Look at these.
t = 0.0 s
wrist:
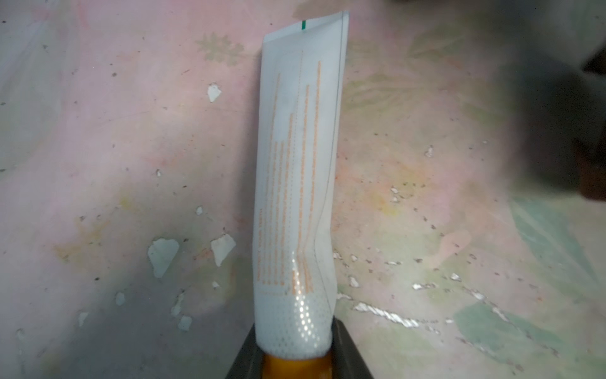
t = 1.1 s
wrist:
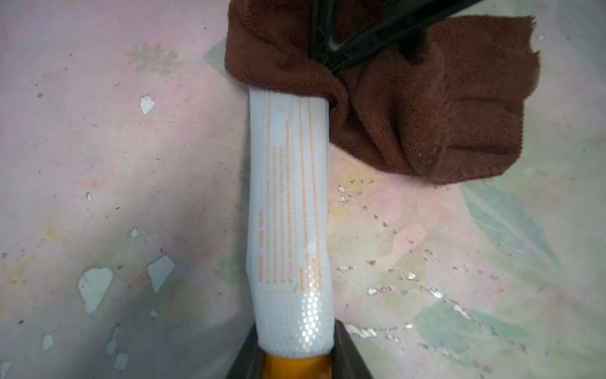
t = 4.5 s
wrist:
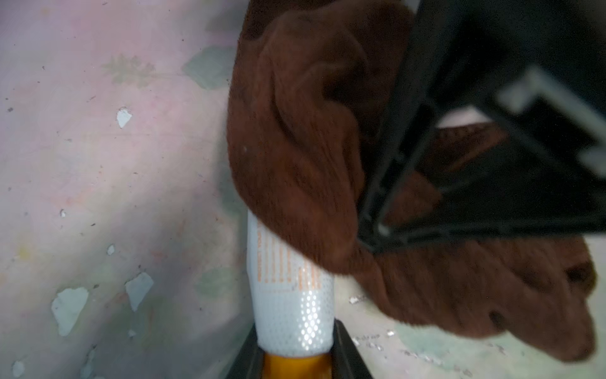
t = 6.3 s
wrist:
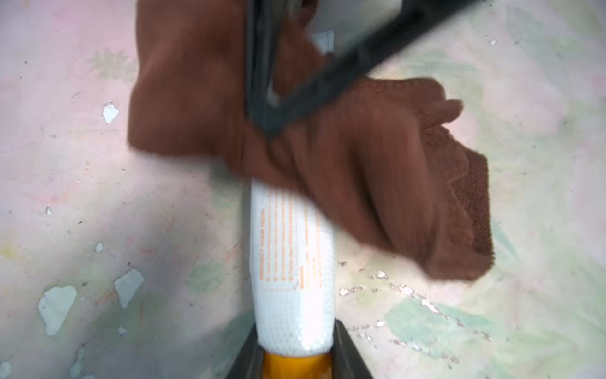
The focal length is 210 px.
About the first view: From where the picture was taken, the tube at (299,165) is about 4 in away.
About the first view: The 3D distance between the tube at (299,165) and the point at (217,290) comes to 3 in.
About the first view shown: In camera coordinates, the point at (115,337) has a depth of 4 in.
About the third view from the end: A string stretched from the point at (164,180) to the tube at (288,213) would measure 3 in.
